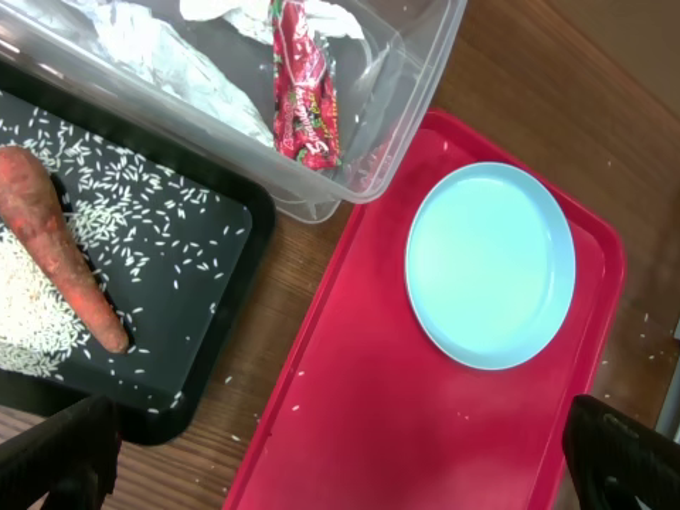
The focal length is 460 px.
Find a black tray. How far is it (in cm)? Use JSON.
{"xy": [184, 330], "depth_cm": 33.5}
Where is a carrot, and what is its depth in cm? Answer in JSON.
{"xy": [14, 183], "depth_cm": 27.1}
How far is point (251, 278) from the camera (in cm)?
33.6
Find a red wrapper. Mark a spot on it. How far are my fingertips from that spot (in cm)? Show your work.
Where the fingertips would meet: pixel (340, 419), depth ≈ 9.5 cm
Red wrapper: pixel (305, 126), depth ≈ 35.7 cm
Forward = object depth - fingertip depth = 35.7 - 9.5 = 26.2 cm
Right of the fingertips ≈ -3.0 cm
Down from the fingertips ≈ -13.5 cm
Total distance = sqrt(forward^2 + right^2 + down^2) = sqrt(26.2^2 + (-3.0)^2 + (-13.5)^2) = 29.6 cm
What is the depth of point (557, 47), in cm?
47.5
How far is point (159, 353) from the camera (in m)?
0.33
